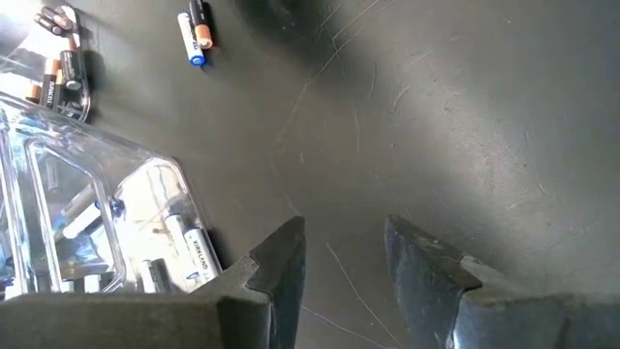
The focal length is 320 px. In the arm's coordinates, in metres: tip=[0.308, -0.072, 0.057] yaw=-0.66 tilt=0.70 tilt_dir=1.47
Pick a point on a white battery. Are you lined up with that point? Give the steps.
White battery: pixel (201, 251)
Spot straight below the gripper: (381, 234)
Gap right in the picture ≈ -0.112 m
Gap up in the picture ≈ -0.010 m
Picture right, in the arm's axes = (cos(yaw), sin(yaw)) = (cos(-0.66), sin(-0.66)) = (0.790, -0.613)
Picture up, in the arm's axes = (-sin(yaw), cos(yaw)) = (0.613, 0.790)
Move = gap right × picture right + gap up × picture up = -0.112 × (0.790, -0.613) + (-0.010) × (0.613, 0.790) = (-0.095, 0.061) m
Goal = tip + move = (0.308, -0.072) + (-0.095, 0.061) = (0.213, -0.011) m
Distance to move = √((-0.095)² + 0.061²) = 0.113 m
Lined up (within 0.02 m)? 0.113 ≥ 0.02, so no
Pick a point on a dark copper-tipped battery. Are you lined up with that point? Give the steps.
Dark copper-tipped battery: pixel (70, 63)
Spot straight below the gripper: (381, 234)
Gap right in the picture ≈ -0.291 m
Gap up in the picture ≈ 0.165 m
Picture right, in the arm's axes = (cos(yaw), sin(yaw)) = (cos(-0.66), sin(-0.66)) = (0.790, -0.613)
Picture up, in the arm's axes = (-sin(yaw), cos(yaw)) = (0.613, 0.790)
Move = gap right × picture right + gap up × picture up = -0.291 × (0.790, -0.613) + 0.165 × (0.613, 0.790) = (-0.129, 0.309) m
Goal = tip + move = (0.308, -0.072) + (-0.129, 0.309) = (0.179, 0.237) m
Distance to move = √((-0.129)² + 0.309²) = 0.335 m
Lined up (within 0.02 m)? 0.335 ≥ 0.02, so no
